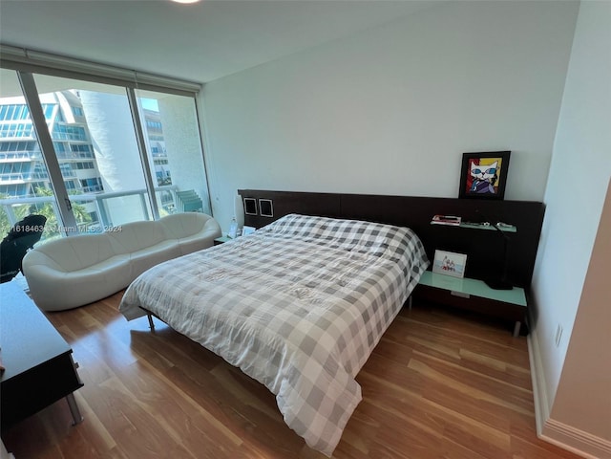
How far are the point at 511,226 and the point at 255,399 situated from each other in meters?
2.29

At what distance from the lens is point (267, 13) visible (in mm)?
2105

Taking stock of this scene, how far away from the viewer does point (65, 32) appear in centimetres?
226

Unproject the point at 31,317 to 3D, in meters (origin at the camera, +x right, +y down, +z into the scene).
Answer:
(-1.81, 0.58, 1.70)

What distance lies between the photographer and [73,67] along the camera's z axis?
2.92 metres

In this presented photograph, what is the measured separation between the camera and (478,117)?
2.13 meters

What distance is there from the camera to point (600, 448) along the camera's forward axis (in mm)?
1158

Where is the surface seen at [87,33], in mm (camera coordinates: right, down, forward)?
(-1954, -1749, 2307)

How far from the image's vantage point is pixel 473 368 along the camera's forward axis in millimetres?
1710

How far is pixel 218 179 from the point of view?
439cm

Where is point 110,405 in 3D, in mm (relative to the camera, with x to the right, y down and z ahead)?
(-1199, 1082, 1582)

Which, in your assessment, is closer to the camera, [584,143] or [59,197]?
[584,143]

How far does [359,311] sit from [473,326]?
4.15 ft

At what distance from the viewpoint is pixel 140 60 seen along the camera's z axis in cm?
299

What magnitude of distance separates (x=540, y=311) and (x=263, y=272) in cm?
200

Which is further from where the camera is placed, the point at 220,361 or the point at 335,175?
the point at 335,175

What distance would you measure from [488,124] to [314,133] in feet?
5.55

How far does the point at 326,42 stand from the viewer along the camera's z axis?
270 centimetres

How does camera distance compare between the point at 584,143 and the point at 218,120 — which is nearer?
the point at 584,143

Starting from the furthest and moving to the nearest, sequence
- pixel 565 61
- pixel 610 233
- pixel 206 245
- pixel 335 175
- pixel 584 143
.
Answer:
1. pixel 206 245
2. pixel 335 175
3. pixel 565 61
4. pixel 584 143
5. pixel 610 233

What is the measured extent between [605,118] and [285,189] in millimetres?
2839

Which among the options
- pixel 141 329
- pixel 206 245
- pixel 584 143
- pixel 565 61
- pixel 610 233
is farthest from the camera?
pixel 206 245

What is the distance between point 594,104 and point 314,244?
6.69 feet
